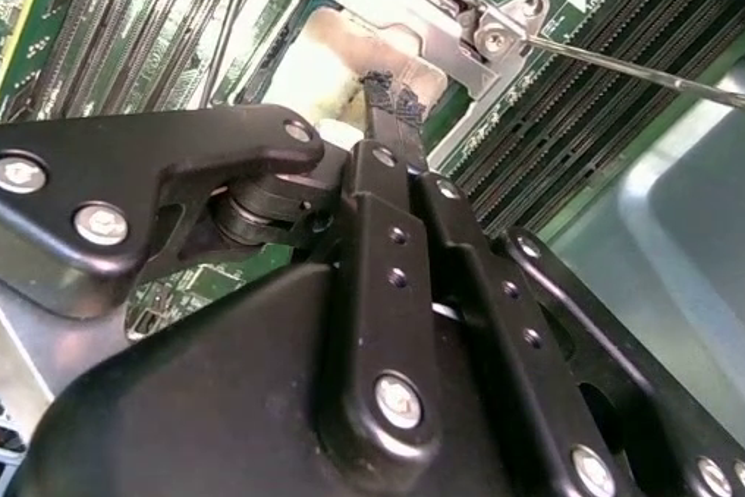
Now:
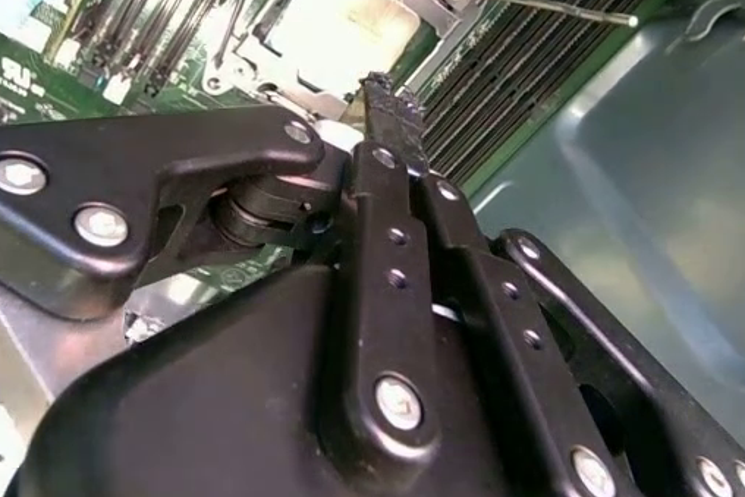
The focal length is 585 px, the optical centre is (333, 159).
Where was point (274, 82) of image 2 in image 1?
hidden
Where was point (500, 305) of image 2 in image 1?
on the gripper
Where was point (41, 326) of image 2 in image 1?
on the gripper
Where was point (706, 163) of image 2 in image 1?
out of view
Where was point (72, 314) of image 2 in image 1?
on the gripper
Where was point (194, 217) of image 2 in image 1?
on the gripper
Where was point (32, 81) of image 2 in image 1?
out of view
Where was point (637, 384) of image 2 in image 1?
on the gripper
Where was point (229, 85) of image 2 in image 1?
hidden
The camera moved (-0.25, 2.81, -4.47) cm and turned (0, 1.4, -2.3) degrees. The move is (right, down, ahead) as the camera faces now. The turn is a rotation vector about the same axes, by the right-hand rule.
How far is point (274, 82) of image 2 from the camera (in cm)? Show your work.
Same point in image 1: hidden, so can't triangulate
Depth by eye ≈ 21.8 cm
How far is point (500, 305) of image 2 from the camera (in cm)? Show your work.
Same point in image 1: it moves with the camera, so can't triangulate
Depth by eye ≈ 8.8 cm
